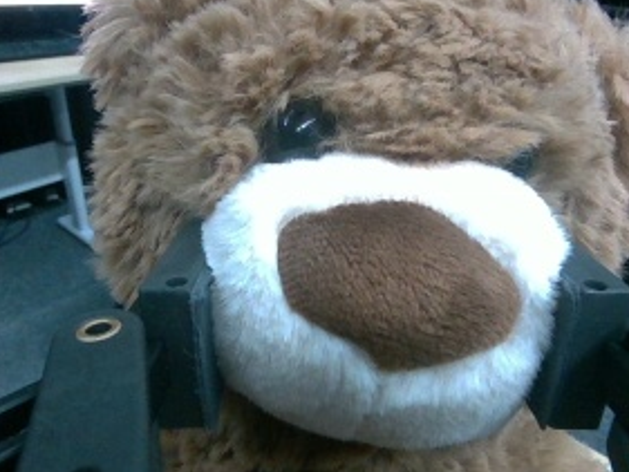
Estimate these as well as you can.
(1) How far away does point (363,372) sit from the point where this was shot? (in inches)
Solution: 3.0 inches.
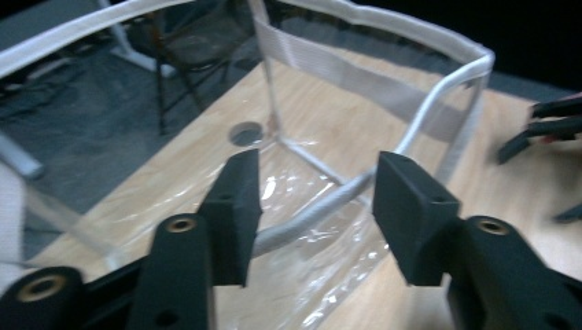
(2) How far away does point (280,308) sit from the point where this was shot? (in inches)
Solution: 10.7 inches.
